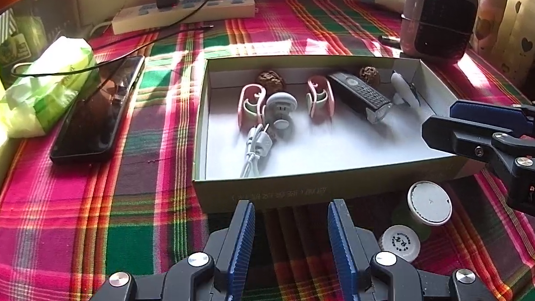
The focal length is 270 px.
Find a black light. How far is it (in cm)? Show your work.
Location: (360, 97)
Endpoints: (348, 106), (366, 82)
Size in the image = √((366 - 348)² + (106 - 82)²) = 30 px
True size ≈ 2.9 cm
Distance = focal length · true size / size in the image = 270 · 2.9 / 30 = 26.1 cm
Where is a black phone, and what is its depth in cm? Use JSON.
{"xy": [98, 113], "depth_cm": 21.9}
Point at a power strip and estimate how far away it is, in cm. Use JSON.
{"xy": [186, 10], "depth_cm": 38.7}
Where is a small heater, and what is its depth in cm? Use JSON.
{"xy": [439, 16], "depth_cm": 30.9}
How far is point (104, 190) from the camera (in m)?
0.17
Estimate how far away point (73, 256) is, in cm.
13.0
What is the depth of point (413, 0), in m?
0.31
